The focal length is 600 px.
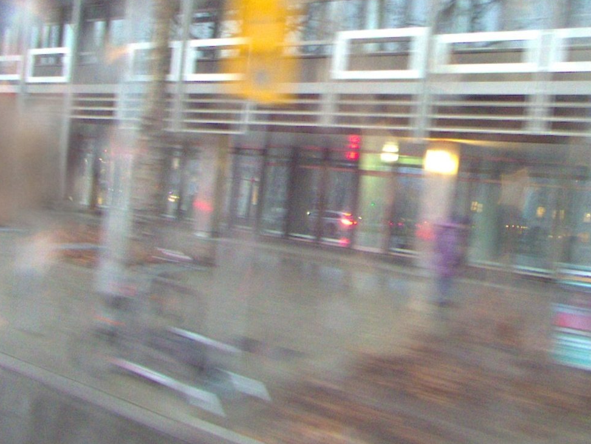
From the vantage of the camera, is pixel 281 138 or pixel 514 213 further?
pixel 281 138

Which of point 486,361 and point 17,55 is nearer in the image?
point 486,361

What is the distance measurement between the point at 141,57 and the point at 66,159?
17797 millimetres

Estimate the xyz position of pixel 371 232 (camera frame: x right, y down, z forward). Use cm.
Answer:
(254, 34, 1977)

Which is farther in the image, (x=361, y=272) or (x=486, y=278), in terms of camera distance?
(x=486, y=278)

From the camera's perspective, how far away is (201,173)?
1878 cm

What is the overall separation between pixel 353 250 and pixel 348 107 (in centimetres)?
473

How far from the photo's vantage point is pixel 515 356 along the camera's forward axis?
23.0 ft

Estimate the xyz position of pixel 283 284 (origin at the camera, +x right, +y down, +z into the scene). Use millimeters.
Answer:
(-195, 1121, 11047)

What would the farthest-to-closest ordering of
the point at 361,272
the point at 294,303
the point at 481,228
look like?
the point at 481,228 → the point at 361,272 → the point at 294,303

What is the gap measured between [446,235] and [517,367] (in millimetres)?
3818

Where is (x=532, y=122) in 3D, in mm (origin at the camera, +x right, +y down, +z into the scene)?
(4821, -1942, 11910)

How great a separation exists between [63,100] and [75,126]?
254cm

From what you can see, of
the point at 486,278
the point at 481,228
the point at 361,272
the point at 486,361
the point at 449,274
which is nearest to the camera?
the point at 486,361

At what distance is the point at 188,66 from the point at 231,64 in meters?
0.32

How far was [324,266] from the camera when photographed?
14.6m

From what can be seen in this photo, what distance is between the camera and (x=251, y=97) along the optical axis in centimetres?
454

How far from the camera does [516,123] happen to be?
13.1 metres

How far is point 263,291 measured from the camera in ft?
33.3

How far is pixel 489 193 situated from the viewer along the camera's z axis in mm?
17168

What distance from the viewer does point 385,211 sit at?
67.7 feet

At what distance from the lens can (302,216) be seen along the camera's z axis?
2306 cm

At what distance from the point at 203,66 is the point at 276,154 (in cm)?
1686
